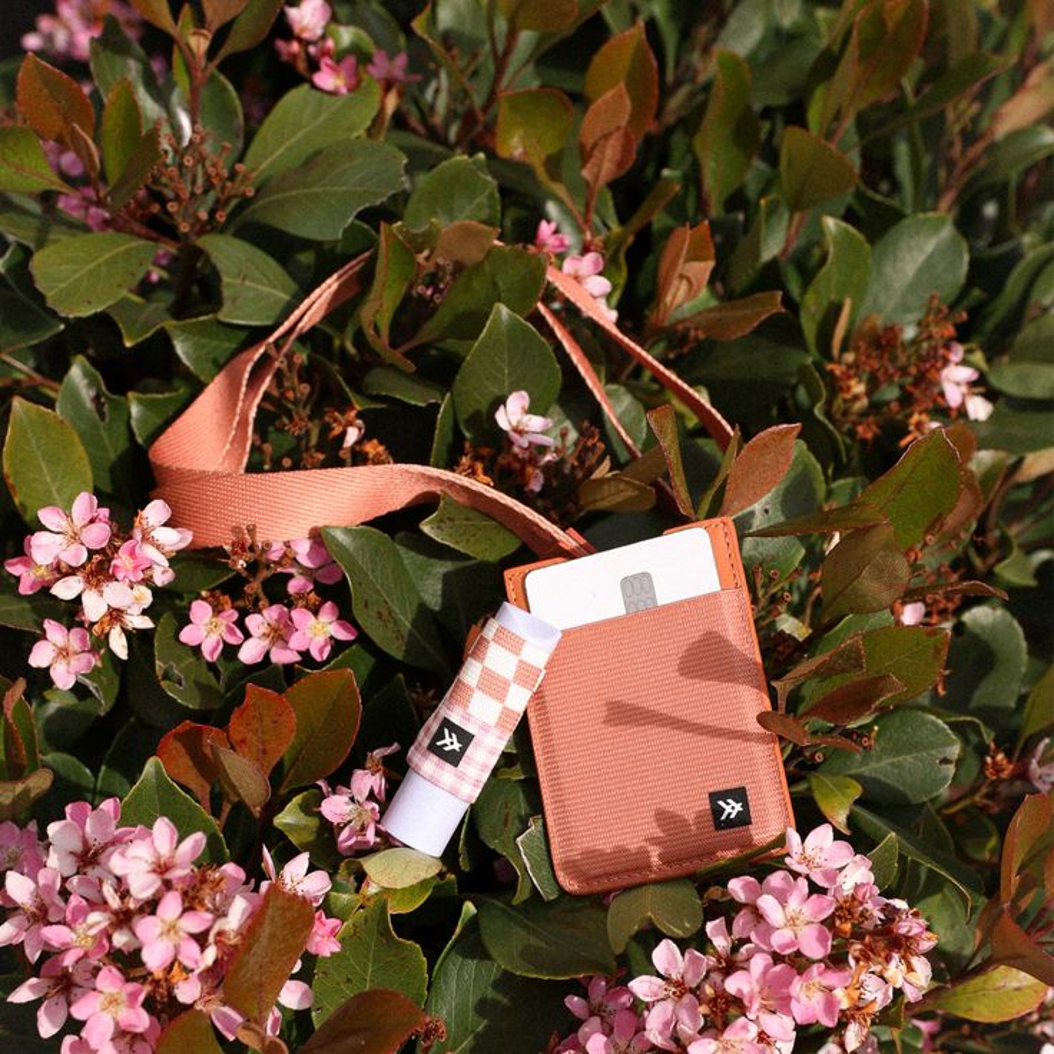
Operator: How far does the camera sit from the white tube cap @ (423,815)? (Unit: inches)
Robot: It's roughly 18.0 inches from the lens.
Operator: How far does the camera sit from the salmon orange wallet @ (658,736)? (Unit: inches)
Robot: It's roughly 18.3 inches from the lens.
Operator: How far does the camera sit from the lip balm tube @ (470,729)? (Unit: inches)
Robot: It's roughly 17.9 inches from the lens.
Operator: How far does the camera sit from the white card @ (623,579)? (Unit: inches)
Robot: It's roughly 18.6 inches from the lens.
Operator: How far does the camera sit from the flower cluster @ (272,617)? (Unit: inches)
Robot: It's roughly 19.0 inches from the lens.
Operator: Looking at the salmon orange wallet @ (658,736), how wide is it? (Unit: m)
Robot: Just about 0.071 metres.
